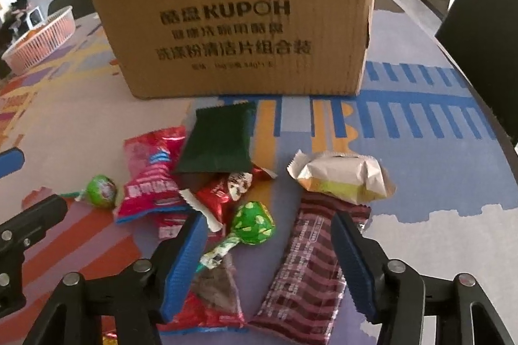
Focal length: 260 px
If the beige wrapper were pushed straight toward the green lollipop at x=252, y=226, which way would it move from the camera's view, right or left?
Left
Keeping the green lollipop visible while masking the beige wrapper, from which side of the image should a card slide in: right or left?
Right
